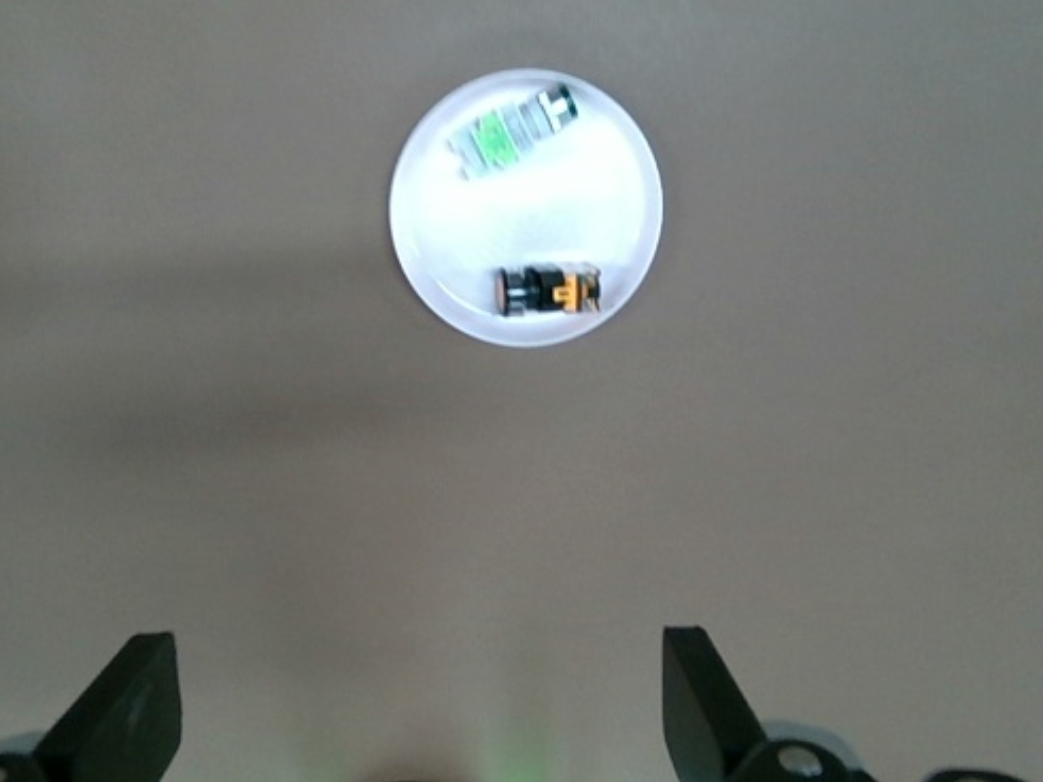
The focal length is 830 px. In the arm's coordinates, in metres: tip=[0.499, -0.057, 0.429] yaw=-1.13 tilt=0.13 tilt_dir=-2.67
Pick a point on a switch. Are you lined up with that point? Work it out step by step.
Switch: pixel (551, 287)
Spot straight below the gripper: (450, 284)
Gap right in the picture ~ 0.068 m
Gap up in the picture ~ 0.001 m
Picture right, in the arm's axes = (cos(yaw), sin(yaw)) = (cos(-1.13), sin(-1.13)) = (0.427, -0.904)
Picture up, in the arm's axes = (-sin(yaw), cos(yaw)) = (0.904, 0.427)
Move = gap right * picture right + gap up * picture up = 0.068 * (0.427, -0.904) + 0.001 * (0.904, 0.427) = (0.030, -0.061) m
Target = tip + move = (0.499, -0.057) + (0.030, -0.061) = (0.529, -0.118) m
Distance to move = sqrt(0.030**2 + (-0.061)**2) = 0.068 m
Lined up (within 0.02 m)? 0.068 >= 0.02, so no
